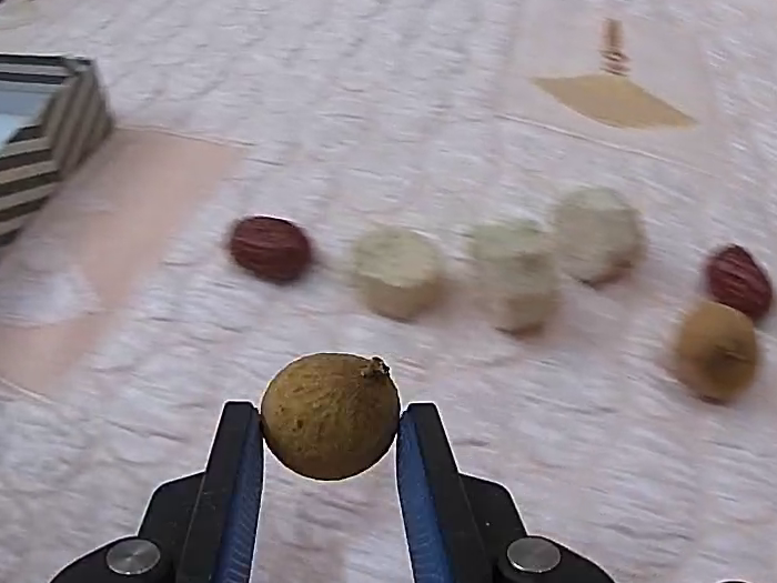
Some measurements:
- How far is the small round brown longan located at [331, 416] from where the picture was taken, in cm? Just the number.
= 11.4
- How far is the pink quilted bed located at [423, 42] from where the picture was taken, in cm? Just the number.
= 32.7
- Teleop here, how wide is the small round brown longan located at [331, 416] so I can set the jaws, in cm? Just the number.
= 2.4
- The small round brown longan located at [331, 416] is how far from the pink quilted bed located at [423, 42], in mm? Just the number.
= 256
